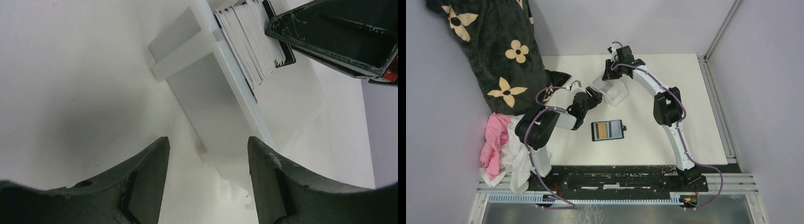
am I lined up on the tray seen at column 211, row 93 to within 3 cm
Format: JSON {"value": true}
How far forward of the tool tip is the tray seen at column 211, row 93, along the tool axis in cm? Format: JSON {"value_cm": 3.2}
